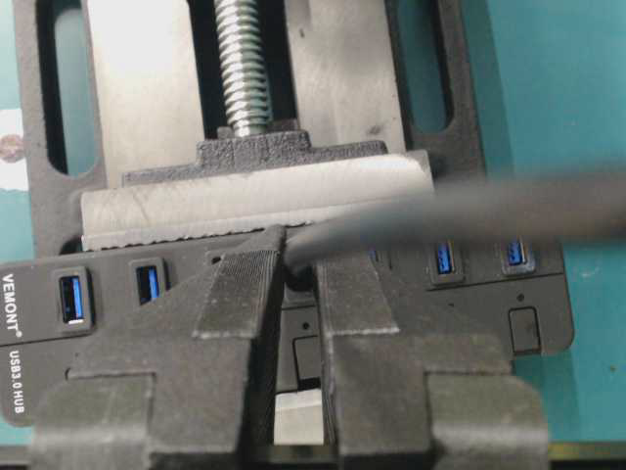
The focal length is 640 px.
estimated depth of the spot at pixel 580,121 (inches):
9
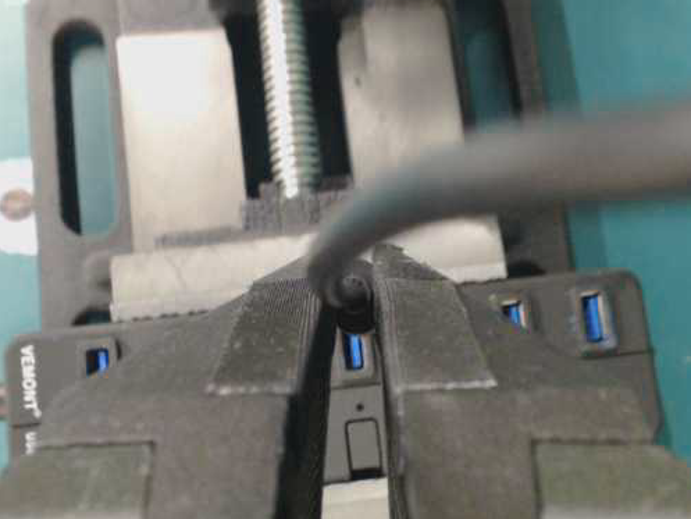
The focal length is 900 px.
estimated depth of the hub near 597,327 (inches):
9
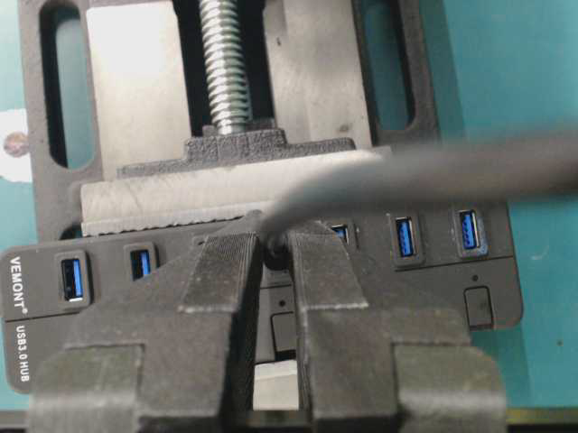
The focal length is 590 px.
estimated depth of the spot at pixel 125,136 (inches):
8
